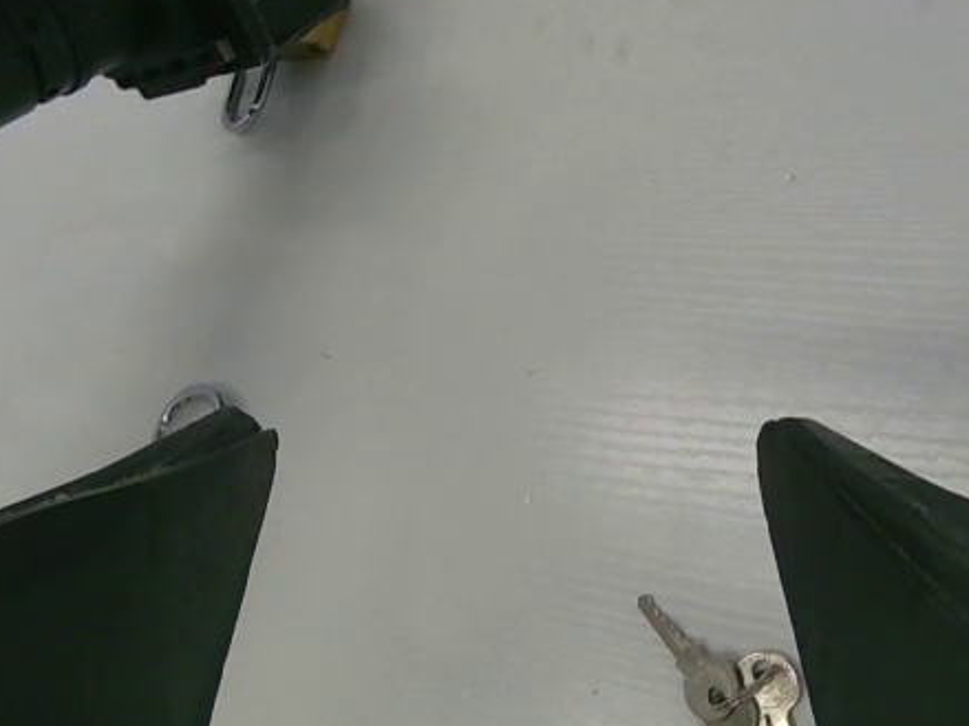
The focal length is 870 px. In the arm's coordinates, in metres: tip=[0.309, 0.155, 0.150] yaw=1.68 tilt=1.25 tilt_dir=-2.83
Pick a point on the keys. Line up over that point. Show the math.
Keys: pixel (736, 711)
Where the gripper would land: (762, 509)
Gap right in the picture: about -0.011 m
Gap up in the picture: about -0.057 m
Picture right, in the arm's axes = (cos(yaw), sin(yaw)) = (cos(1.68), sin(1.68)) = (-0.109, 0.994)
Picture up, in the arm's axes = (-sin(yaw), cos(yaw)) = (-0.994, -0.109)
Move = gap right * picture right + gap up * picture up = -0.011 * (-0.109, 0.994) + (-0.057) * (-0.994, -0.109) = (0.058, -0.005) m
New position = tip + move = (0.309, 0.155) + (0.058, -0.005) = (0.367, 0.150) m
Distance to move = sqrt(0.058^2 + (-0.005)^2) = 0.058 m
Already lined up (within 0.02 m)? 0.058 >= 0.02, so no
